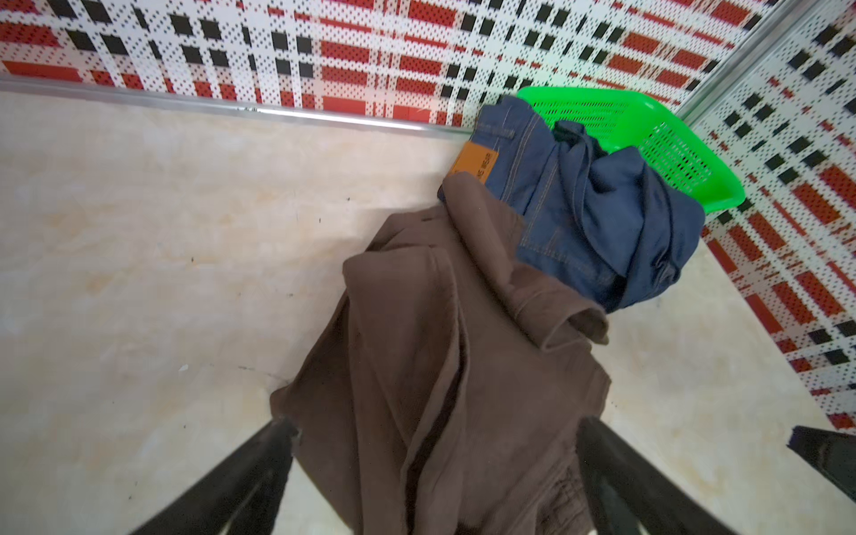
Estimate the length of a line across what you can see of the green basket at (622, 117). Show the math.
Actual size ≈ 35.3 cm
Edge pixels: (554, 87), (743, 190)
Apparent size = sqrt((743 - 554)^2 + (190 - 87)^2) = 215 px
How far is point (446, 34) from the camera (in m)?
0.450
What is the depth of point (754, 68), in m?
0.544
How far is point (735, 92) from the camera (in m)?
0.571
